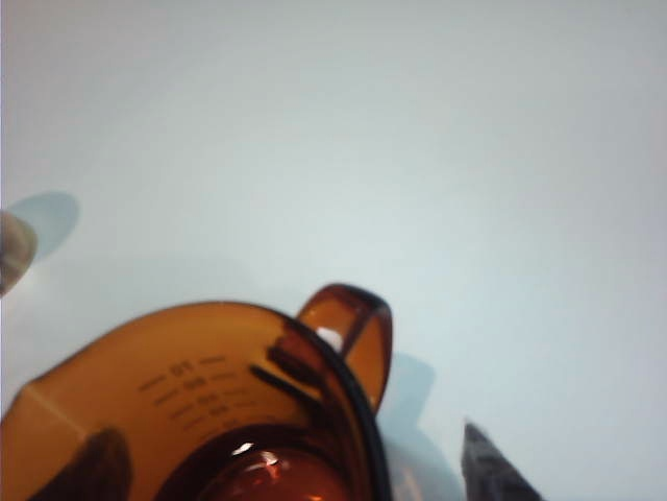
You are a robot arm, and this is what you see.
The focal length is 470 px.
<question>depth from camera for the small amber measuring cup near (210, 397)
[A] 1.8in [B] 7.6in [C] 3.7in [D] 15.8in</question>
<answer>C</answer>
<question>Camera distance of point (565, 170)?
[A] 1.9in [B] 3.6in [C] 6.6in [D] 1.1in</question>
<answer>C</answer>
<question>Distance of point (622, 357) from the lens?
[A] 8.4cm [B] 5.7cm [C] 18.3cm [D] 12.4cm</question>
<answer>D</answer>
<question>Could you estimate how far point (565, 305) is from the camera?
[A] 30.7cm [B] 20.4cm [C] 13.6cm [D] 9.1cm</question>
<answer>C</answer>
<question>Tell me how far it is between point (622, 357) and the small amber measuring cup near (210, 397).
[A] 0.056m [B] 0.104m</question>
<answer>B</answer>
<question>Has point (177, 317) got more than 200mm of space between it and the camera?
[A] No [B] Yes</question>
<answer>A</answer>
